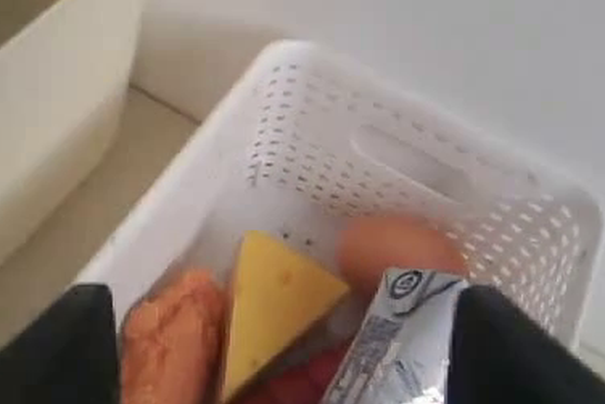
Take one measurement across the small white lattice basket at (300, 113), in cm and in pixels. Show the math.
Physical size ≈ 16.1 cm
Edge pixels: (163, 175), (595, 204)
Size in pixels = √((595 - 163)² + (204 - 175)²) = 433 px
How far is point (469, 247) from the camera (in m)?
0.34
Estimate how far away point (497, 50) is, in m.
0.28
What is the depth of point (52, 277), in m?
0.33
